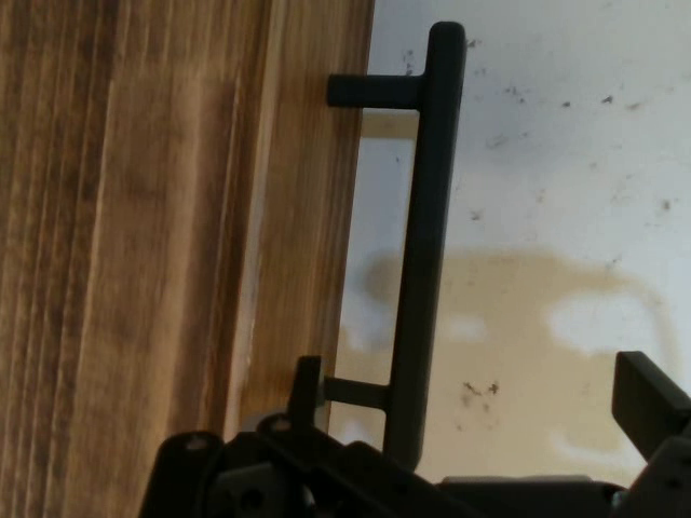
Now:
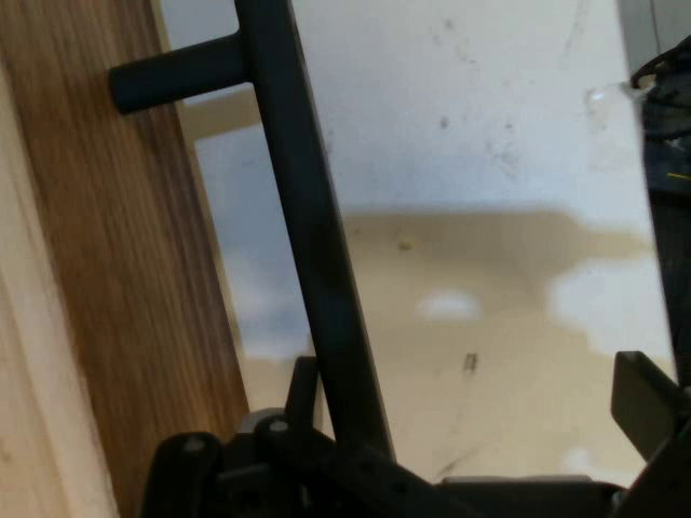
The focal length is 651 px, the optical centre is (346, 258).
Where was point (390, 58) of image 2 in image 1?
out of view
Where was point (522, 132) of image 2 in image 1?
out of view
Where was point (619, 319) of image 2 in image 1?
out of view
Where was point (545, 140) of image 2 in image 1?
out of view
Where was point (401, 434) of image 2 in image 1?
out of view
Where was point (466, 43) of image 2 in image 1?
out of view
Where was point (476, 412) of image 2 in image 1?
out of view
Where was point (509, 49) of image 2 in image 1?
out of view
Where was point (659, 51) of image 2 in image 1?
out of view
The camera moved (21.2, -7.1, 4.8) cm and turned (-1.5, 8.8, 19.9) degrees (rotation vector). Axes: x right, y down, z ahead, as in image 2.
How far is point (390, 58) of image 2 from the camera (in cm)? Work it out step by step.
Match in image 1: out of view, so can't triangulate
Estimated depth ≈ 24.5 cm
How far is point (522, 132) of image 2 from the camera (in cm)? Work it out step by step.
Match in image 1: out of view, so can't triangulate
Estimated depth ≈ 24.0 cm
